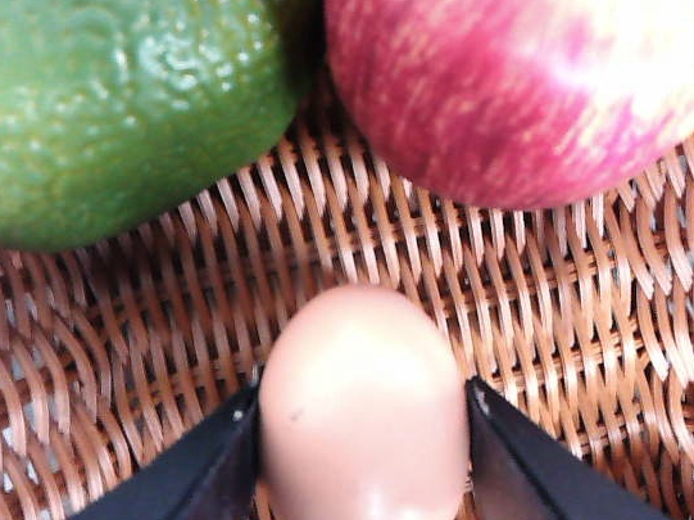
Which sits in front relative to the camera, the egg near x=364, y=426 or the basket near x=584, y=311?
The egg.
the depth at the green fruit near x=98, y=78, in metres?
Estimated at 0.087 m.
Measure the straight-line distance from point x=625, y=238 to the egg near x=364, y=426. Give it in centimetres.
About 8.4 cm.
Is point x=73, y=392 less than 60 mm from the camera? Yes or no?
no
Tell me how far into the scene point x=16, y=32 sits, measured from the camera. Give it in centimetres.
Somewhere near 8.3 cm.
